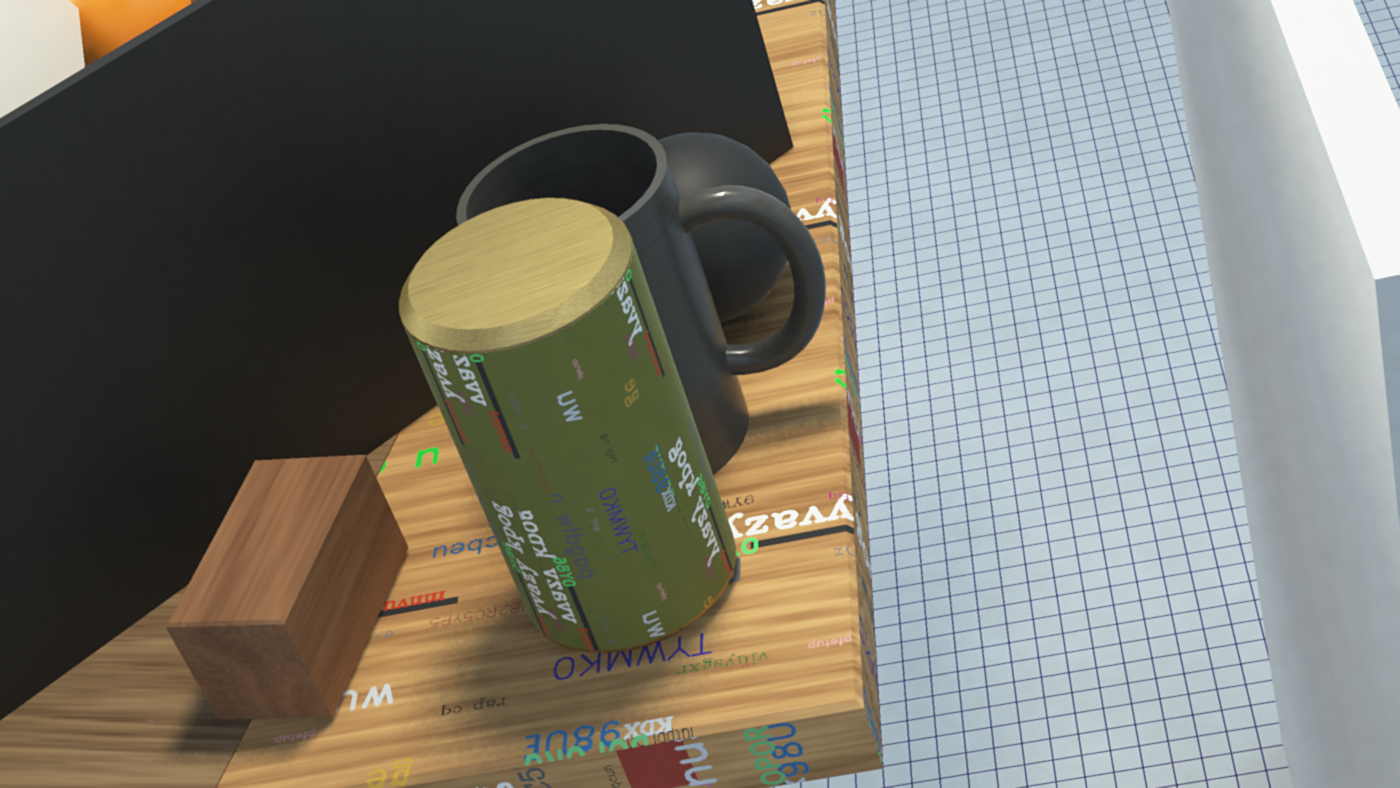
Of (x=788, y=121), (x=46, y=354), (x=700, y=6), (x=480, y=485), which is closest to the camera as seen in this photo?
(x=480, y=485)

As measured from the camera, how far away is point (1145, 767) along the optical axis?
140.4 centimetres

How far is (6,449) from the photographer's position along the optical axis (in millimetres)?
681

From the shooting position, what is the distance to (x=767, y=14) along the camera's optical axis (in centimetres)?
93.5

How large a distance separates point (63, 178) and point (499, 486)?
0.162 meters

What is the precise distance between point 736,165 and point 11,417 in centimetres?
24.1

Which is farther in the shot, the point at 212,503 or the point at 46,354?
the point at 212,503

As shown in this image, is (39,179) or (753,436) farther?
(753,436)

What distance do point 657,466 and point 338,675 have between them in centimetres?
12.5

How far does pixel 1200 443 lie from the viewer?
5.307ft

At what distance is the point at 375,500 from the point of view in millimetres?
705

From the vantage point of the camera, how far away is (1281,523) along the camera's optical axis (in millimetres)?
1003

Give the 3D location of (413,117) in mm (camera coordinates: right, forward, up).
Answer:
(-93, 735, 90)

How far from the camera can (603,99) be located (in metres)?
0.783

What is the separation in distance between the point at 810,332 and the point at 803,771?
0.464ft

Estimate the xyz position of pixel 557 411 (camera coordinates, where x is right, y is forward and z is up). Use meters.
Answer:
(-0.038, 0.603, -0.005)

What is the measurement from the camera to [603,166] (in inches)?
27.85
